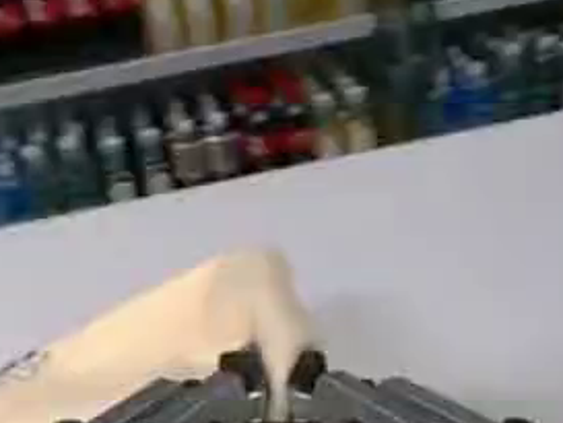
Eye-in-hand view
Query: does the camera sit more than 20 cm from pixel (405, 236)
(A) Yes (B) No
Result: A
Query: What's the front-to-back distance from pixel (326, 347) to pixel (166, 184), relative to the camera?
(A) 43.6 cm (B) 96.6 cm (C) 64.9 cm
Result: B
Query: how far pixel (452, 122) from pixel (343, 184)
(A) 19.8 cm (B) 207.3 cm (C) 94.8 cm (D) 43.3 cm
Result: C
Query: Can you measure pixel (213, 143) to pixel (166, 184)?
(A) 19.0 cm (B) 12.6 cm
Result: B
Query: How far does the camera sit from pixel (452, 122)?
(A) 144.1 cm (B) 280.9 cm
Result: A
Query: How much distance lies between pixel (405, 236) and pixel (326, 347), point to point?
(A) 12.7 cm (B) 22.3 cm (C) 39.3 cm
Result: A
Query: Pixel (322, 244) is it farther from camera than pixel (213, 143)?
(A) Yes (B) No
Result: B
